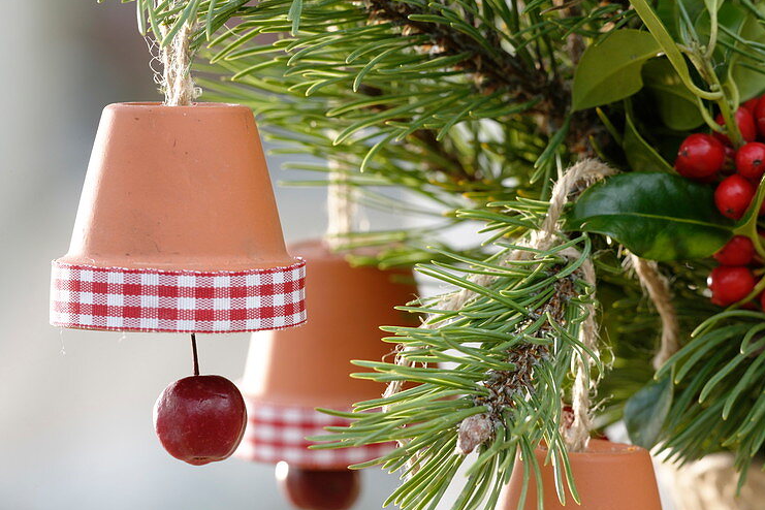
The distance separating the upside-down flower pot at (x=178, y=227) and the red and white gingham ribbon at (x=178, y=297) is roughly 17 millimetres.
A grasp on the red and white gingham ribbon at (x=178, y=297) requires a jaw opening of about 11 millimetres.
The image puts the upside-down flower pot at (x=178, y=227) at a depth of 351 millimetres.
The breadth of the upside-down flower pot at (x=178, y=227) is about 43 millimetres.
